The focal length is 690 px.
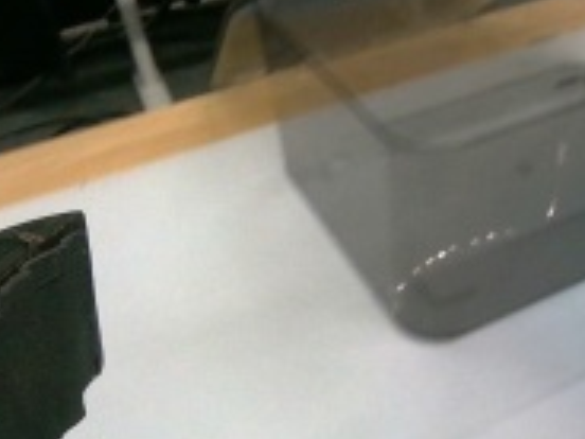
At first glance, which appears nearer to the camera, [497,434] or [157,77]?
[497,434]

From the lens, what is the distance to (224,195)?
1.269ft

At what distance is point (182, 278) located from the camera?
13.39 inches

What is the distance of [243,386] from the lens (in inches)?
11.23

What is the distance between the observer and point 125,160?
0.466 meters

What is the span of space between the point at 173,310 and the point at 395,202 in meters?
0.131

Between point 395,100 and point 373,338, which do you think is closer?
point 373,338

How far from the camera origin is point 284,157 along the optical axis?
0.386m

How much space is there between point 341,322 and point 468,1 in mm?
224

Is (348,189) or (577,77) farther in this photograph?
(577,77)

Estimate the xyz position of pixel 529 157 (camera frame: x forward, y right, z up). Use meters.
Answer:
(0.238, 0.085, 0.022)

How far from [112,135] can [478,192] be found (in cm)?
31.6

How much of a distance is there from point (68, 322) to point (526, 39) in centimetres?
42.7

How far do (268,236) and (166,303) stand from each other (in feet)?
0.199

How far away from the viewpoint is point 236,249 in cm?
35.1

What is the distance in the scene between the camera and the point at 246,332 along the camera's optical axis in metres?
0.307

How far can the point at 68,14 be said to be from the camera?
179.9cm

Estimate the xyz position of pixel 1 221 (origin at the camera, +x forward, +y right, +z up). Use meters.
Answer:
(0.400, -0.158, -0.001)

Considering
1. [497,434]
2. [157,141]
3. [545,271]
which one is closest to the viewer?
[497,434]

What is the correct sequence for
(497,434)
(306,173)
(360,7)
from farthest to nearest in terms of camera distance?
(360,7)
(306,173)
(497,434)

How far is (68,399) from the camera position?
83mm

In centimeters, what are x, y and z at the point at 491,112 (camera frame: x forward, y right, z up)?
(41.6, 12.3, 6.6)

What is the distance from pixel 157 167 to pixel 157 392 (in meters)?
0.165
